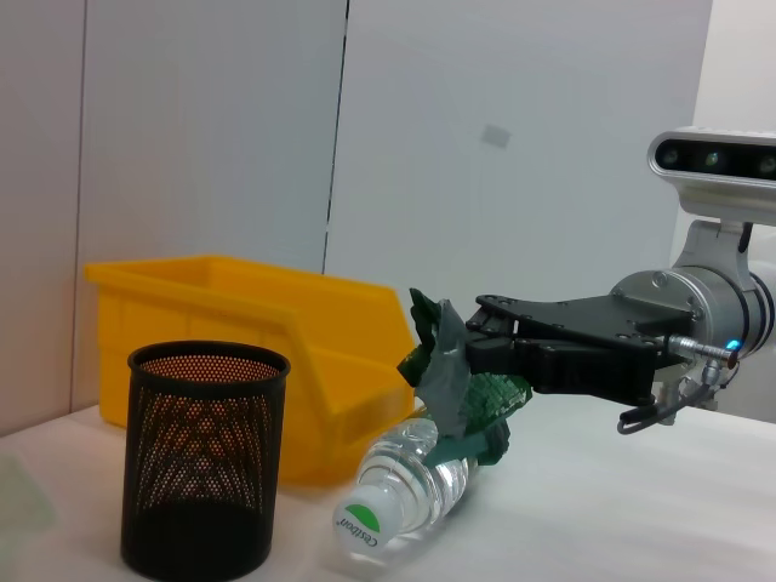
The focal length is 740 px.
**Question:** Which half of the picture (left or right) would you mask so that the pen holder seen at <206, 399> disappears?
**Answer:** Left.

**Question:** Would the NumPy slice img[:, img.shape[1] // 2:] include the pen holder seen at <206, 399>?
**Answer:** No.

